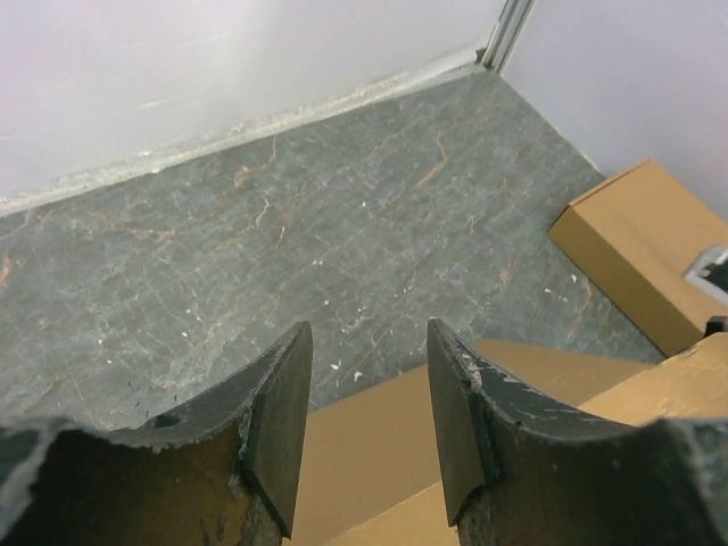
The surface at (262,273) lies at roughly 506 millimeters from the camera.
The difference in camera distance, the surface at (584,130) minus the surface at (215,172), is 161 millimeters.
The camera is separated from the surface at (107,240) by 495 millimeters.
The surface at (288,17) appears at a camera distance of 513 millimeters.
The distance separating the surface at (262,273) and the surface at (107,240) is roughly 176 millimeters.
Looking through the camera, the surface at (149,74) is about 469 millimeters away.
From the lens, the surface at (200,250) is about 508 millimeters away.
